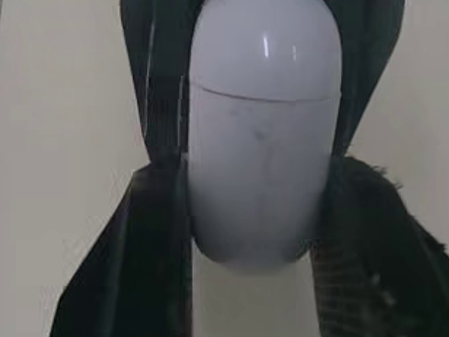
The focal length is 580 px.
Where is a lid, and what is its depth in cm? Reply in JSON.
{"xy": [264, 31], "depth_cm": 7.5}
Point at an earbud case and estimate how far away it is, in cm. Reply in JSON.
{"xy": [261, 123], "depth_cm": 7.5}
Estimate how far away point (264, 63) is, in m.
0.07
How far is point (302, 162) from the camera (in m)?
0.08
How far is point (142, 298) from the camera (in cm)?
6.5
